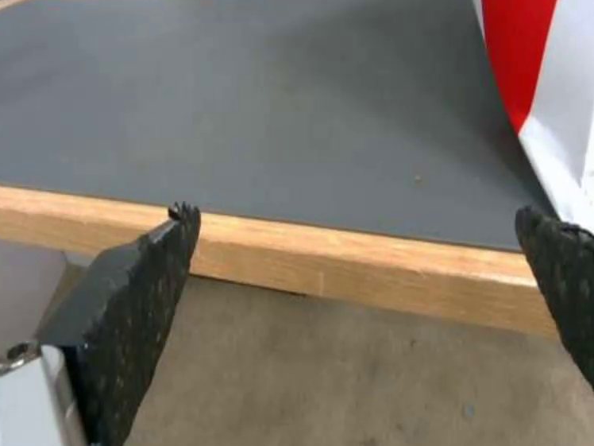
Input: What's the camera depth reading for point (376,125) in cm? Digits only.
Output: 26.0
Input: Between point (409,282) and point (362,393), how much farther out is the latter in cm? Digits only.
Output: 82.8
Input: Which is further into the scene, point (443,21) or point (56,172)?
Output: point (443,21)
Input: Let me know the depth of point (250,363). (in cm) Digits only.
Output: 113.8
